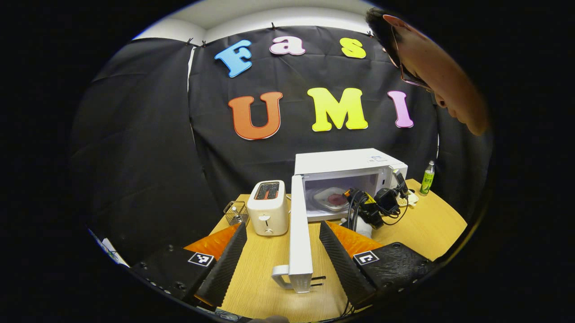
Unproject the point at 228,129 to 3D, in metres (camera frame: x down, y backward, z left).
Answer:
(-0.215, -0.723, 0.316)

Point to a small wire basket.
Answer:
(236,212)

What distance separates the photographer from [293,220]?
0.714ft

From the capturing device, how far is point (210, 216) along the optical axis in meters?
0.78

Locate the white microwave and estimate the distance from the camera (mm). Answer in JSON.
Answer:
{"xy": [346, 163], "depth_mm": 446}

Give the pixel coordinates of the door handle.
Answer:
[280,273]

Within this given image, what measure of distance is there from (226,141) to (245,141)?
4.49 inches

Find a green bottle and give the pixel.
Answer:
(427, 178)

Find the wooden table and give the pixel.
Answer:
[431, 224]

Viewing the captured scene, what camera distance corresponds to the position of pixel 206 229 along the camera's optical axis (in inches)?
29.11

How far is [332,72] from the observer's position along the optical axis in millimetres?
662

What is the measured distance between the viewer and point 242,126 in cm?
72.6

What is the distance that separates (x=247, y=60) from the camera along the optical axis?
628mm

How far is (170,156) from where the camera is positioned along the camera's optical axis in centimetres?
56.5

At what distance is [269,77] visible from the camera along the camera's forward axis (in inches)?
26.48

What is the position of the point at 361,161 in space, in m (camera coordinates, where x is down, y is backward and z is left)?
(-0.011, -0.457, -0.265)

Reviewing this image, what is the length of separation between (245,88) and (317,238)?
87.6 centimetres

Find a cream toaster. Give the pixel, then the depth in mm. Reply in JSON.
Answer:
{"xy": [268, 207], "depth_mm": 403}

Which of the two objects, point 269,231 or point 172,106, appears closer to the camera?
point 269,231

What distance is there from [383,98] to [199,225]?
1.46 meters

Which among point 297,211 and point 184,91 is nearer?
point 297,211

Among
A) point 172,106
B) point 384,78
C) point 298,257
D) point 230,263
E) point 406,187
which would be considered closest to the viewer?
point 230,263

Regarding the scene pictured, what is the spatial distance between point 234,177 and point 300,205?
631 millimetres
